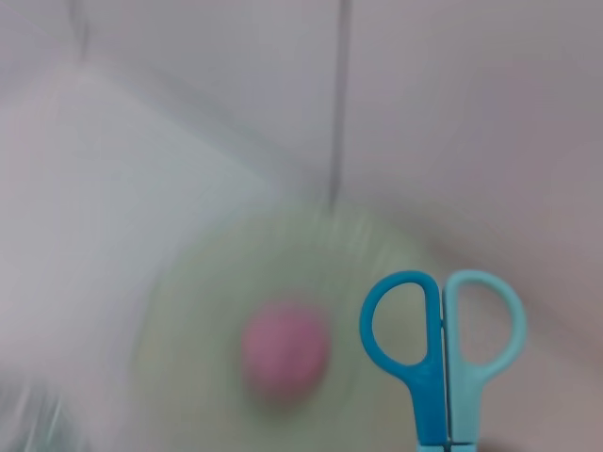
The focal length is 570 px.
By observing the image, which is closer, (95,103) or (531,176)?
(531,176)

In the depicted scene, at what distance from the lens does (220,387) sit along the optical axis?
16.40 inches

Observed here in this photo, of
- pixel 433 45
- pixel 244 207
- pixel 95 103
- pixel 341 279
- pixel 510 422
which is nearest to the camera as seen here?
pixel 433 45

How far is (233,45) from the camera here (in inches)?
19.15

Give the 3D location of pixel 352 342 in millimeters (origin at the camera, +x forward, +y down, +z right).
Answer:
(449, 91, 35)

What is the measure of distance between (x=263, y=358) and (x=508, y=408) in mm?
184

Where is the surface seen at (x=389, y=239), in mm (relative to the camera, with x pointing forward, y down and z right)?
(488, 11, 70)

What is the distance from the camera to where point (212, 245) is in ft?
1.752

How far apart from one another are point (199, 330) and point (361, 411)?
13.8 centimetres

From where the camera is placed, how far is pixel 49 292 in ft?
1.676

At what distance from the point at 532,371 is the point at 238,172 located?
328mm

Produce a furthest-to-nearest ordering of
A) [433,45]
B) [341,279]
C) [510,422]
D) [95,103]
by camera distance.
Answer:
[95,103]
[341,279]
[510,422]
[433,45]

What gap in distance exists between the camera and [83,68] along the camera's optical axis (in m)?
0.681

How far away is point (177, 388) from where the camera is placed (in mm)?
421

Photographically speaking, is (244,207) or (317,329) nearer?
(317,329)

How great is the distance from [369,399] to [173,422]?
5.69 inches

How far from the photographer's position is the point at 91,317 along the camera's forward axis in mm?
491

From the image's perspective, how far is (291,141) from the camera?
50.4 centimetres

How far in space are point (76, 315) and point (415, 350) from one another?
0.285m

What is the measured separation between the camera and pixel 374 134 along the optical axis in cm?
43.6

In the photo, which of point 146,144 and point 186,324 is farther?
point 146,144

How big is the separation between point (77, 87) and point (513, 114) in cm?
55.9

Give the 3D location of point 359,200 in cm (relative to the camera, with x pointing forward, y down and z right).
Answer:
(48.7, -2.3, 4.4)
